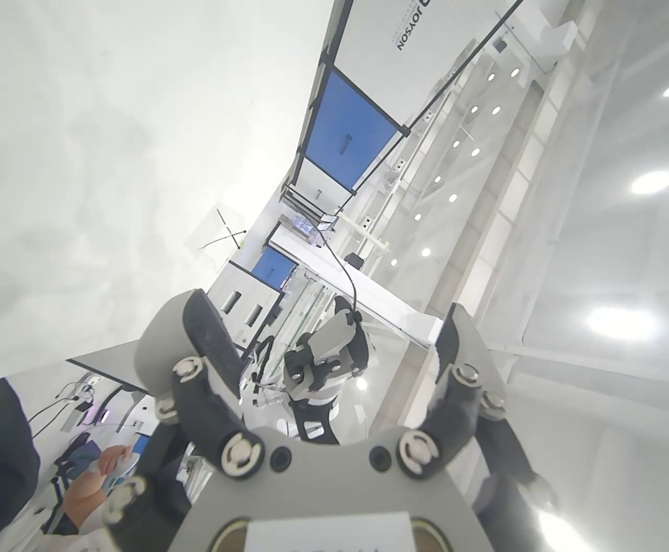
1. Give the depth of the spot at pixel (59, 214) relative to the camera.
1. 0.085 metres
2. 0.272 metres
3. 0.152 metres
3
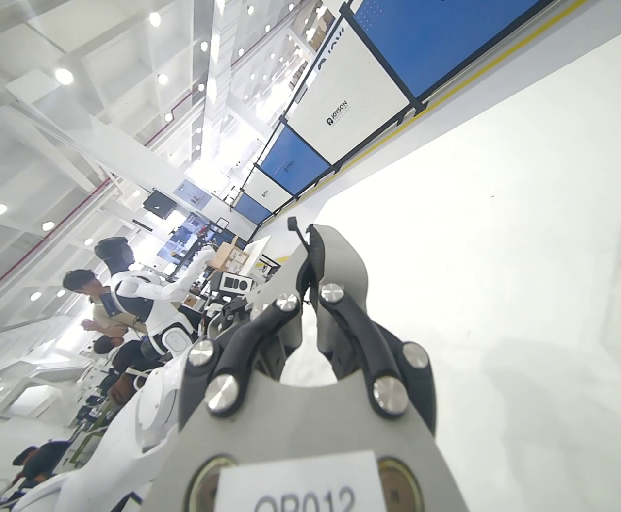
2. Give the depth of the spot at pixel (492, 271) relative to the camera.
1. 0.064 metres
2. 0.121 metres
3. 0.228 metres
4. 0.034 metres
3
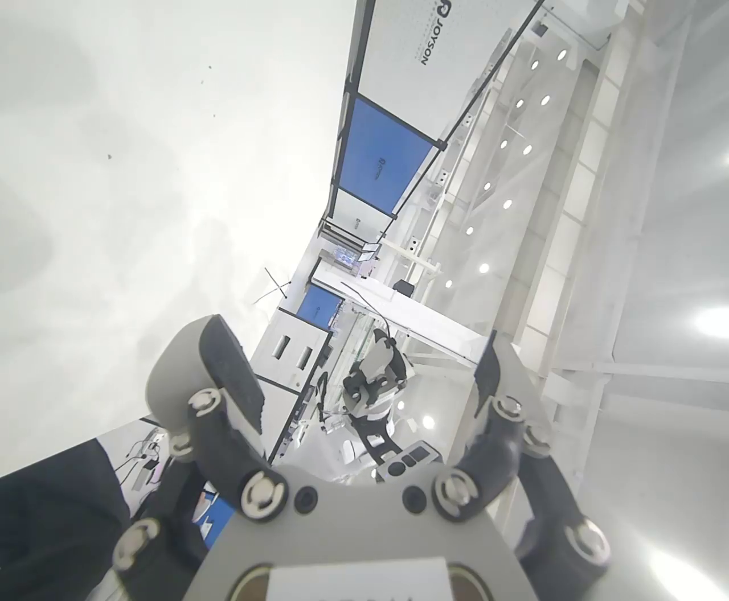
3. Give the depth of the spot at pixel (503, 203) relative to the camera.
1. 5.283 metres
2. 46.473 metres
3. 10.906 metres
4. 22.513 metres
1
